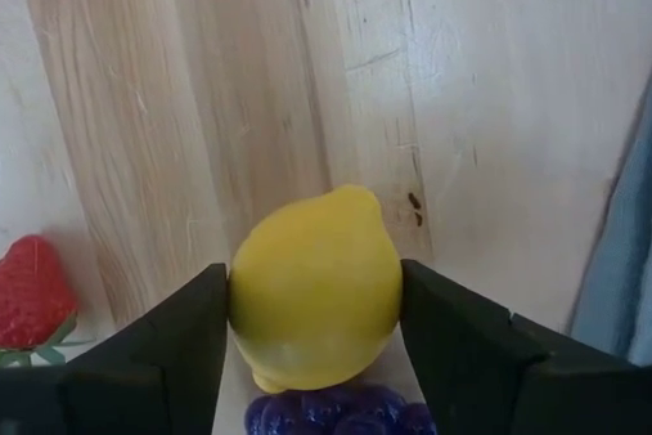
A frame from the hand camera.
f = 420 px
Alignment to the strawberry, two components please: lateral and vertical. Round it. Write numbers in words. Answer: eight centimetres left, one centimetre down
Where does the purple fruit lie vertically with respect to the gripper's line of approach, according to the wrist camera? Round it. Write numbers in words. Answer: four centimetres down
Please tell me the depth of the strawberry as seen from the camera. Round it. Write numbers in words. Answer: eleven centimetres
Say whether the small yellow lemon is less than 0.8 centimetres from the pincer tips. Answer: nope
